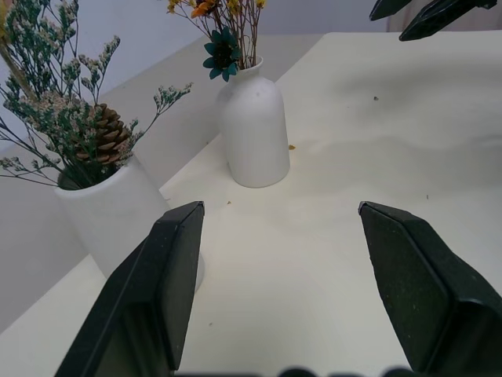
**Question:** If the brown pinecone were moved to exactly where the vase is, would it look smaller in the photo?
1. yes
2. no
**Answer:** 1. yes

**Question:** If a laser pointer's dot moved from the vase to the brown pinecone on a screen displaying this picture, would it travel left or right?
1. right
2. left
**Answer:** 2. left

**Question:** Suppose someone at the camera is told the brown pinecone is rightward of the vase. Were they told the truth?
1. yes
2. no
**Answer:** 2. no

**Question:** Suppose one were moved onto the camera's line of sight to the other, both keeping their distances. Which of the vase or the brown pinecone would do the blocking?
1. the vase
2. the brown pinecone
**Answer:** 2. the brown pinecone

